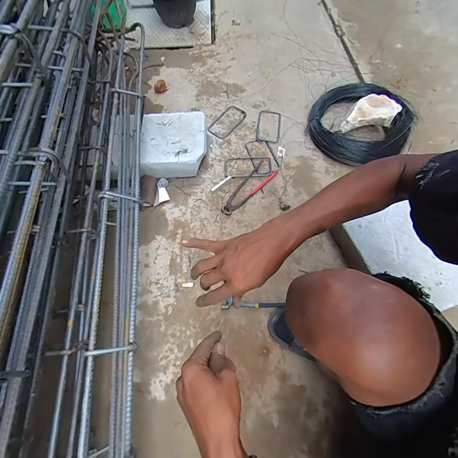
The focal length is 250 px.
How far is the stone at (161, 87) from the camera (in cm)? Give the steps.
Endpoints: (160, 79), (160, 93)
True size: about 5.5 cm
Apparent size = 93 - 79 = 14 px
Distance from the camera = focal length * true size / apparent size = 250 * 5.5 / 14 = 98.2 cm
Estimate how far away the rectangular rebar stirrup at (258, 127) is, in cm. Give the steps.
Endpoints: (268, 110), (268, 142)
True size: about 11.1 cm
Apparent size = 142 - 110 = 32 px
Distance from the camera = focal length * true size / apparent size = 250 * 11.1 / 32 = 86.7 cm
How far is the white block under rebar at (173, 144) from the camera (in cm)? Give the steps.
Endpoints: (175, 112), (175, 178)
True size: about 20.4 cm
Apparent size = 178 - 112 = 66 px
Distance from the camera = focal length * true size / apparent size = 250 * 20.4 / 66 = 77.3 cm
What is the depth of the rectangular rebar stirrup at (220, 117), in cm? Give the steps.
Endpoints: (213, 136), (241, 108)
True size: about 13.4 cm
Apparent size = sqrt((241 - 213)^2 + (136 - 108)^2) = 40 px
Distance from the camera = focal length * true size / apparent size = 250 * 13.4 / 40 = 83.8 cm
